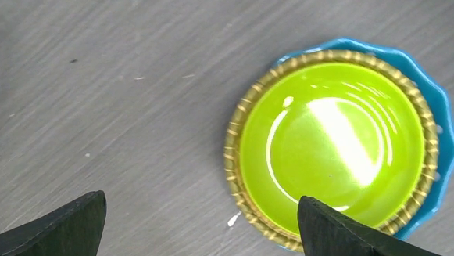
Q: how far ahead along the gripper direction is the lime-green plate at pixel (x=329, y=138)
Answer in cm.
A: Roughly 12.0 cm.
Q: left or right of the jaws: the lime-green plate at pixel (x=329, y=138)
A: From what I can see, right.
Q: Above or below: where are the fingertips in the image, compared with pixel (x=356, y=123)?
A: The fingertips appear below pixel (x=356, y=123) in the image.
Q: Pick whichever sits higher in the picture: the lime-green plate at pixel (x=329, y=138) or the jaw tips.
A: In the picture, the lime-green plate at pixel (x=329, y=138) appears higher than the jaw tips.
